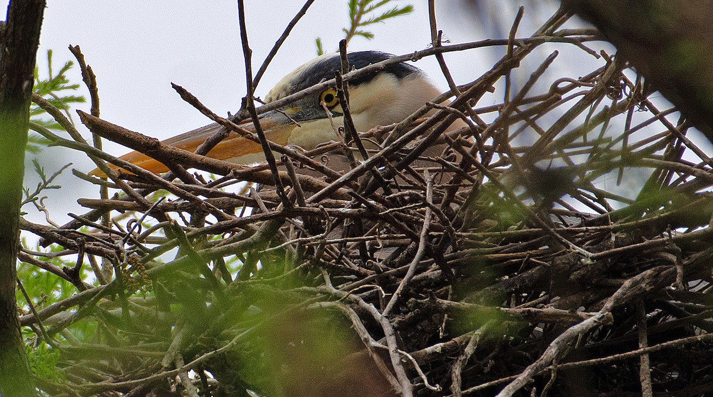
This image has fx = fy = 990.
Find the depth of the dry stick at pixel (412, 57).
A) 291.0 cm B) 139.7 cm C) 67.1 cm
C) 67.1 cm
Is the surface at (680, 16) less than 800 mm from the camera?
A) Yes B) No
A) Yes
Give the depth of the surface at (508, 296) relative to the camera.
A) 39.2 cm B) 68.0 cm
B) 68.0 cm
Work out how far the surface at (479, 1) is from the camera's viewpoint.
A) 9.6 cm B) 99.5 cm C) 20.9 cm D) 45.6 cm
D) 45.6 cm
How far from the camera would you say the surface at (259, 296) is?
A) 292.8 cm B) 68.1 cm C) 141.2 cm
B) 68.1 cm
